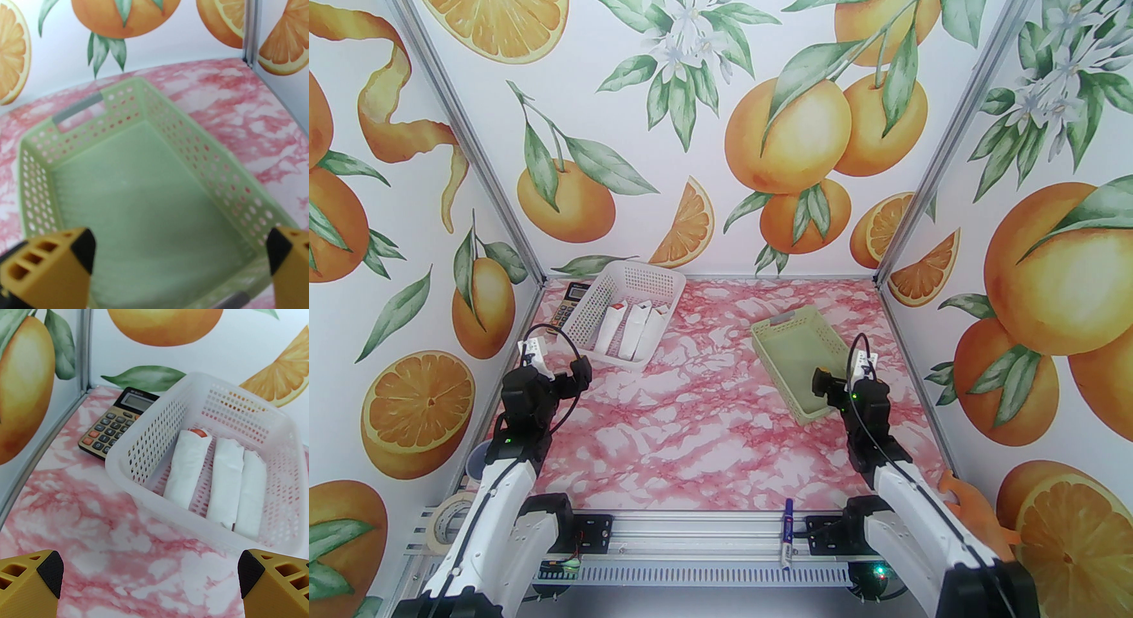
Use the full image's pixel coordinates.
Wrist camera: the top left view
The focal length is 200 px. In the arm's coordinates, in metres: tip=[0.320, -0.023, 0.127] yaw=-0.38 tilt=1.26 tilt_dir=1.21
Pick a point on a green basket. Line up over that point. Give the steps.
Green basket: at (39, 169)
Going straight down, the gripper lands at: (190, 275)
Gap right in the picture ~ -0.214 m
Gap up in the picture ~ 0.113 m
Picture right, in the arm's axes = (cos(yaw), sin(yaw)) = (cos(-0.38), sin(-0.38)) = (0.929, -0.371)
Picture up, in the arm's axes = (-sin(yaw), cos(yaw)) = (0.371, 0.929)
Move = gap right * picture right + gap up * picture up = -0.214 * (0.929, -0.371) + 0.113 * (0.371, 0.929) = (-0.157, 0.184) m
Goal = tip + move = (0.320, -0.023) + (-0.157, 0.184) = (0.163, 0.161) m
Distance to move = sqrt((-0.157)**2 + 0.184**2) = 0.242 m
Already lined up (within 0.02 m)? 0.242 >= 0.02, so no
